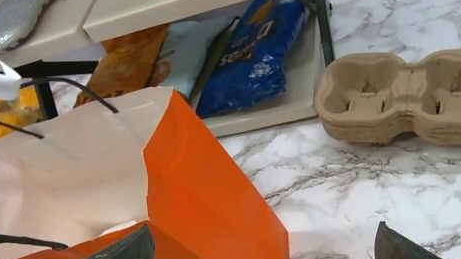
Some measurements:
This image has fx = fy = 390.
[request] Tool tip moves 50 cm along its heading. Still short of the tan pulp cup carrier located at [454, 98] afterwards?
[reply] nope
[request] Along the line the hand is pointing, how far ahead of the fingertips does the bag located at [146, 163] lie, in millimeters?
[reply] I'd say 93 mm.
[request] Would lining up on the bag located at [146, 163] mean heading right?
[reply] nope
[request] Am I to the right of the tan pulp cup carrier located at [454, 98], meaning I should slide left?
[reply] nope
